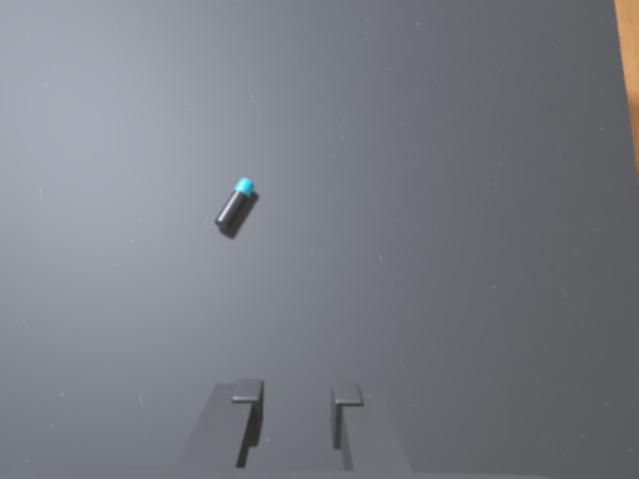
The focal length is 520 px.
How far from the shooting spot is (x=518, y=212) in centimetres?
48.2

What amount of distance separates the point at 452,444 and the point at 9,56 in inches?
23.16

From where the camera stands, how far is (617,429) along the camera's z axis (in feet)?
1.270

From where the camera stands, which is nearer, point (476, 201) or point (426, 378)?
point (426, 378)

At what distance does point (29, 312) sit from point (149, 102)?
24.0cm

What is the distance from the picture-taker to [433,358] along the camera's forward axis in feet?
1.347

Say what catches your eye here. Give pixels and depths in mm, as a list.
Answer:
- battery [234,203]: 462 mm

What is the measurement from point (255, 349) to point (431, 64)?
0.372 m

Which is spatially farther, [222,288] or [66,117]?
[66,117]

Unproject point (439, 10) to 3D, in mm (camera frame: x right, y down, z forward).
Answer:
(145, -275, 624)

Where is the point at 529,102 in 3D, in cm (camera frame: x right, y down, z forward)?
(22.3, -14.5, 55.2)

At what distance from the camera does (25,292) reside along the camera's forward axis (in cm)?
42.9

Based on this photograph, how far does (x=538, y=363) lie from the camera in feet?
1.347

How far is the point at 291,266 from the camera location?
1.469 ft

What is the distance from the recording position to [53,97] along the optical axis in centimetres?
53.8

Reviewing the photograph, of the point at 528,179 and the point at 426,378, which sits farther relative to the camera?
the point at 528,179

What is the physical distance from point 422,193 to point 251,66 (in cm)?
23.9

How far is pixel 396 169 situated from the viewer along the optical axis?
50.3 cm
